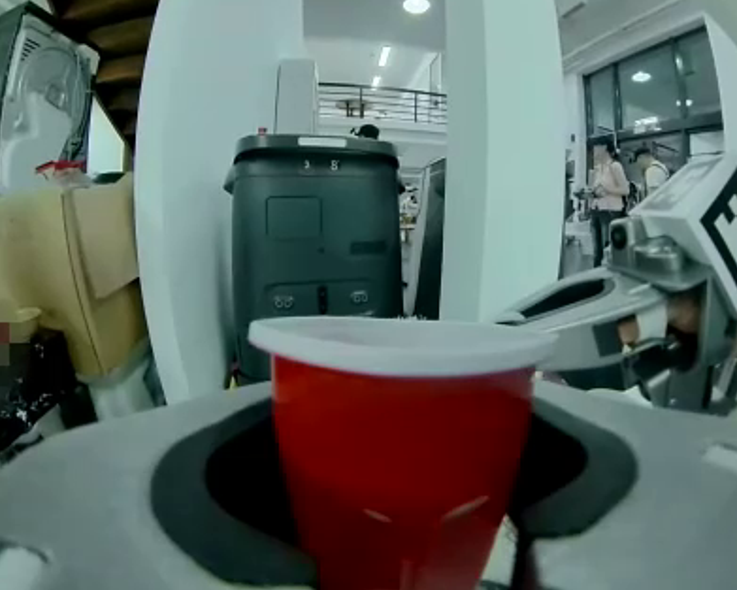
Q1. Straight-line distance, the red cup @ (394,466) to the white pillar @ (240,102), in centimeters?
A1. roughly 146 centimeters

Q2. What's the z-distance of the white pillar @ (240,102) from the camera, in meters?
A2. It's about 1.06 meters away.

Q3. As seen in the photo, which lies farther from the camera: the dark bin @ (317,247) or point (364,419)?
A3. The dark bin @ (317,247) lies farther out.

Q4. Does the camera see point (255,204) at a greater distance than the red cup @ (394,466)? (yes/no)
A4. Yes

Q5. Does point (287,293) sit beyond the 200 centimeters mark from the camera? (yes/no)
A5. No

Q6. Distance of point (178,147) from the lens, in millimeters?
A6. Estimated at 668 millimeters.

